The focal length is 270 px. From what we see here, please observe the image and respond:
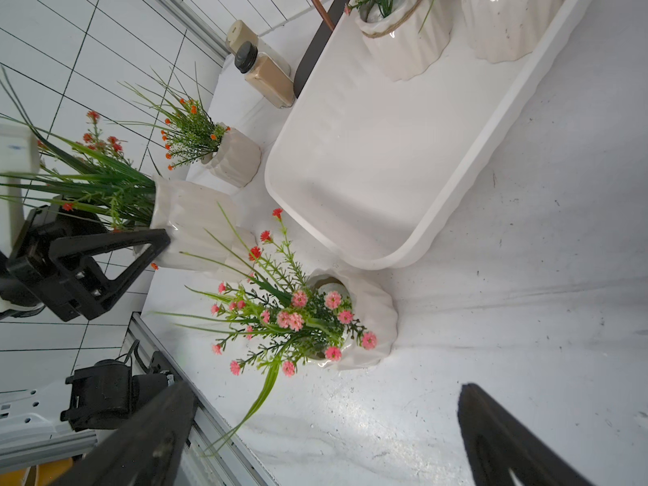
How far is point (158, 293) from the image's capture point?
65.5cm

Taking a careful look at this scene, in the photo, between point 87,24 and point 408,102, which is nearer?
point 408,102

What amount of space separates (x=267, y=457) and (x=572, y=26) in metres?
0.514

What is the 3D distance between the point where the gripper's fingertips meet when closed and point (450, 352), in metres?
0.195

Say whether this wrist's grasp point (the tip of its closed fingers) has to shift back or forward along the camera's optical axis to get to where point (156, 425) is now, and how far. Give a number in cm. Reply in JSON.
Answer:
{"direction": "back", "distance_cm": 2.2}

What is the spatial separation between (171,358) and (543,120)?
2.178ft

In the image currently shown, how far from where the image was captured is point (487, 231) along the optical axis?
0.253m

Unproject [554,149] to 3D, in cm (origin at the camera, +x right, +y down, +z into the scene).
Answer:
(20.0, -7.6, 23.7)

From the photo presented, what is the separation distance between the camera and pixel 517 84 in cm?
20.3

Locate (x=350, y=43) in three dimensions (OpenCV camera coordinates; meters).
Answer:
(0.035, -0.251, 0.366)

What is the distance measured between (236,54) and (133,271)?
0.373 meters

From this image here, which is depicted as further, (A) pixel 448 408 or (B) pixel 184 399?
(A) pixel 448 408

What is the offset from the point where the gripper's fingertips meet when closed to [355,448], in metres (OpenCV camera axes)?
(0.031, 0.146, 0.184)

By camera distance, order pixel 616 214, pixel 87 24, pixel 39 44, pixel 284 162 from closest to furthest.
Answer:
1. pixel 616 214
2. pixel 284 162
3. pixel 39 44
4. pixel 87 24

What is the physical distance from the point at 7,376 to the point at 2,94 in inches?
21.21

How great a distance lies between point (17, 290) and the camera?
0.225 m

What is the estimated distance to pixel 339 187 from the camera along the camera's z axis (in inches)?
14.90

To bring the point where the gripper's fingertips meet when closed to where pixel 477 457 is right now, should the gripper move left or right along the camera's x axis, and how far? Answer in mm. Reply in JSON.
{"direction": "right", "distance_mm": 48}

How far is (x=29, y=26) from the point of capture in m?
0.538

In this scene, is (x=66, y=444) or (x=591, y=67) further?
(x=66, y=444)

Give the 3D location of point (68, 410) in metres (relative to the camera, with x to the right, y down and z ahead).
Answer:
(-0.359, 0.219, 0.381)

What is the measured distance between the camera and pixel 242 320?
203mm

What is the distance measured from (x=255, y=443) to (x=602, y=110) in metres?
0.493

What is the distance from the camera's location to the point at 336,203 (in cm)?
37.5

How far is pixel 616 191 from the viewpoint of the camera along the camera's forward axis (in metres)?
0.206

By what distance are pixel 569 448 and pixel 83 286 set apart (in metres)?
0.382

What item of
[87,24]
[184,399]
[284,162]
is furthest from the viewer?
[87,24]
